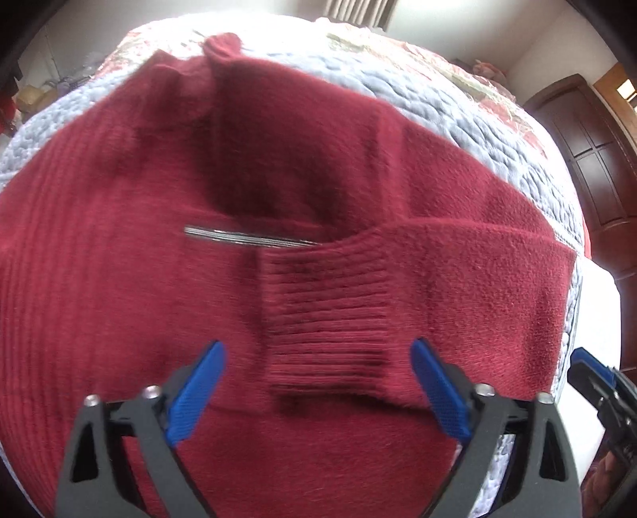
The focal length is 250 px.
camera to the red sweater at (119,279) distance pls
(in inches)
Approximately 4.3 in
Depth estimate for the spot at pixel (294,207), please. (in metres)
Approximately 0.116 m
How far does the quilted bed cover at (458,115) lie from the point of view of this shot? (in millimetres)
Approximately 144 mm
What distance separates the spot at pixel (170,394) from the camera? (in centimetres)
Approximately 6.3 cm
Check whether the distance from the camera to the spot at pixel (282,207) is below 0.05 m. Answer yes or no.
No
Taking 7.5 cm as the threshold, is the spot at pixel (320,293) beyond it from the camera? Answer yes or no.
Yes
